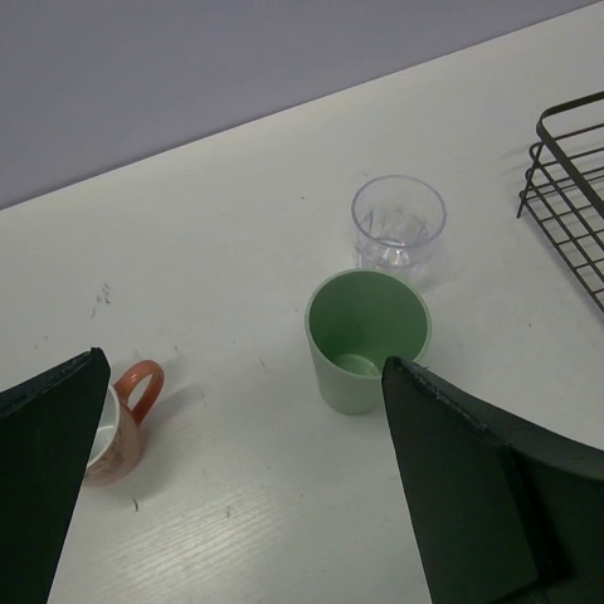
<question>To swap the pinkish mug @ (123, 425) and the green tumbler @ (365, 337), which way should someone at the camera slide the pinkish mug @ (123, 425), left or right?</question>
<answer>Right</answer>
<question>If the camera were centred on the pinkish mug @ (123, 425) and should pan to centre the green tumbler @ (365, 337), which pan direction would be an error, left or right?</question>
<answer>Left</answer>
